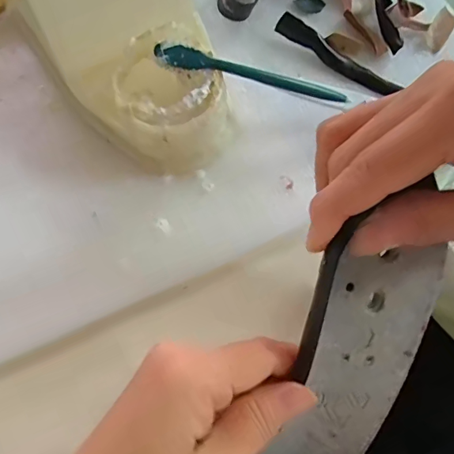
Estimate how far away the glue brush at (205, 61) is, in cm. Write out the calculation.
Edge pixels: (154, 53), (346, 96)
True span across the line of sight ≈ 12.3 cm
Apparent span = √((346 - 154)² + (96 - 53)²) = 197 px
Focal length ≈ 450 px
Distance from the camera = focal length × true span / apparent span = 450 × 12.3 / 197 = 28.1 cm
